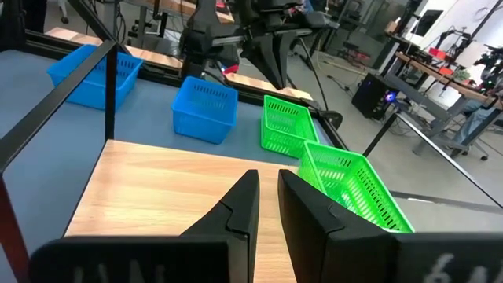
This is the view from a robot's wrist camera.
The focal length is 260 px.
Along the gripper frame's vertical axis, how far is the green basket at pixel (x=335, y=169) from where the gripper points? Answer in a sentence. The TCP, moving up or down in the gripper's frame to center on the green basket at pixel (x=335, y=169), needs to go 128 mm down.
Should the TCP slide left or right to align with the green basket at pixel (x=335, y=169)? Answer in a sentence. Relative to the end effector, the green basket at pixel (x=335, y=169) falls on the right.
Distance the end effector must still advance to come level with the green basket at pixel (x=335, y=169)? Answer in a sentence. Only counting the approach direction, the green basket at pixel (x=335, y=169) is forward of the fingertip plane by 272 mm.
